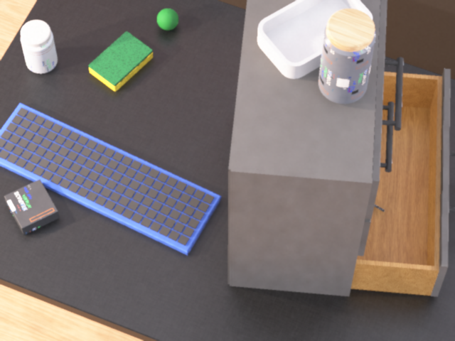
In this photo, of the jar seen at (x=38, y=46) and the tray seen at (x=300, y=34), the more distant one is the jar.
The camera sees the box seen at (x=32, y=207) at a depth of 2.3 m.
